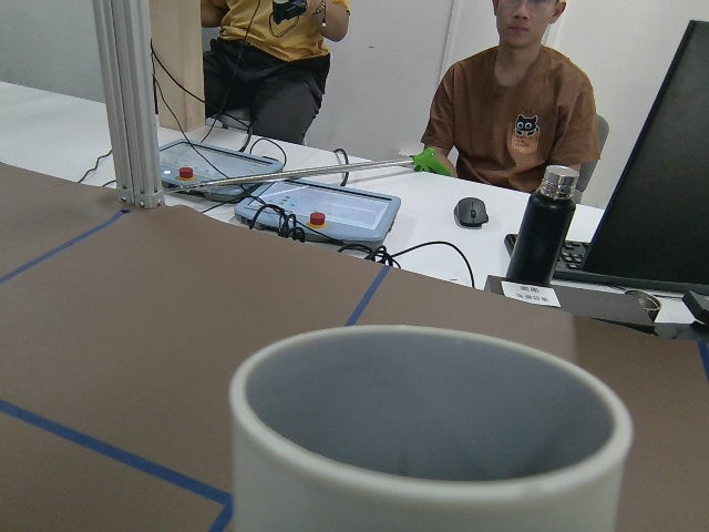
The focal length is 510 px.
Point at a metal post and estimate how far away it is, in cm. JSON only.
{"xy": [131, 99], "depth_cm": 70.5}
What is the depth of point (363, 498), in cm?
8.5
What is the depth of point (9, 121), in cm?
137.4
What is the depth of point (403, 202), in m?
1.17
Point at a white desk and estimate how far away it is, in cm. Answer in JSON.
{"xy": [447, 235], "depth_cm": 105.2}
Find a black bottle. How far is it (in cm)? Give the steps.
Position in the image: (542, 238)
Opposite edges: (523, 219), (566, 233)
Apparent span = √((566 − 523)² + (233 − 219)²) = 45 px
Physical span ≈ 6.7 cm
Distance from the camera = focal length × physical span / apparent span = 510 × 6.7 / 45 = 75.9 cm
